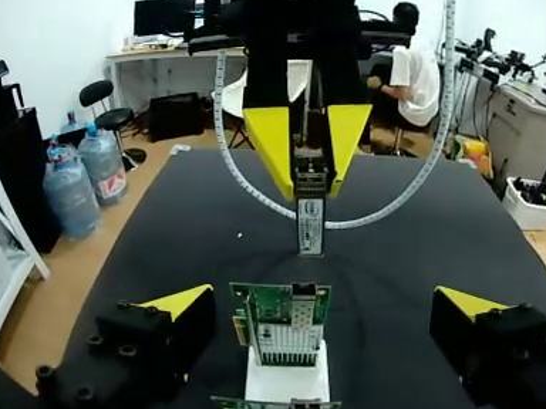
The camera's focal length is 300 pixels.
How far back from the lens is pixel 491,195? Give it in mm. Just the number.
495
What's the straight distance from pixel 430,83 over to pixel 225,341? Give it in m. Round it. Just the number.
2.05
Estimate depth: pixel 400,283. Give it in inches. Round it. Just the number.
14
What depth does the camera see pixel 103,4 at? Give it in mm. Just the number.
1822
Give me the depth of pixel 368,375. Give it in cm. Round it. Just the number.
26
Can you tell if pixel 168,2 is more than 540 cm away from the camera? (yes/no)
No
